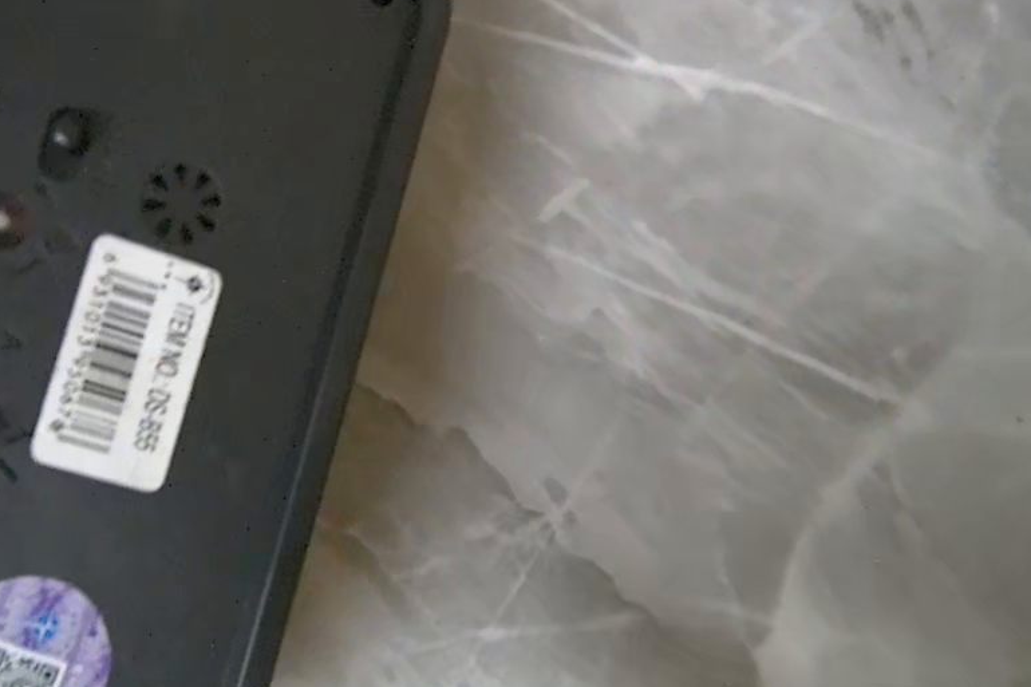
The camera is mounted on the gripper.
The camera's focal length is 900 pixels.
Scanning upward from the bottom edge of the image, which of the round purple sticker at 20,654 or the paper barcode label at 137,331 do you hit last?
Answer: the paper barcode label
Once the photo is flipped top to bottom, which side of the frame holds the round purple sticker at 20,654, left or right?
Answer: left
